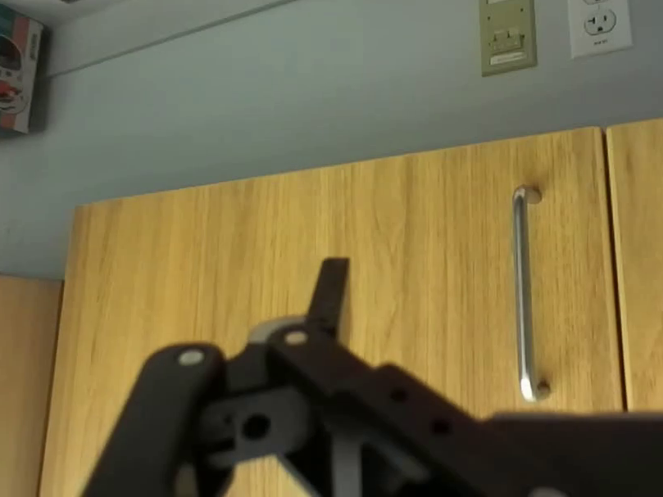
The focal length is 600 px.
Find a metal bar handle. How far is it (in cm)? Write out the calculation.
Position in the image: (525, 195)
Edge pixels: (525, 185), (534, 401)
Apparent span = sqrt((534 - 525)^2 + (401 - 185)^2) = 216 px
Physical span ≈ 11.4 cm
Depth = focal length * physical span / apparent span = 600 * 11.4 / 216 = 31.7 cm
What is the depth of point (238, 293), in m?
0.433
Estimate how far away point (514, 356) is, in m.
0.326
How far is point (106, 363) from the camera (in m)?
0.488
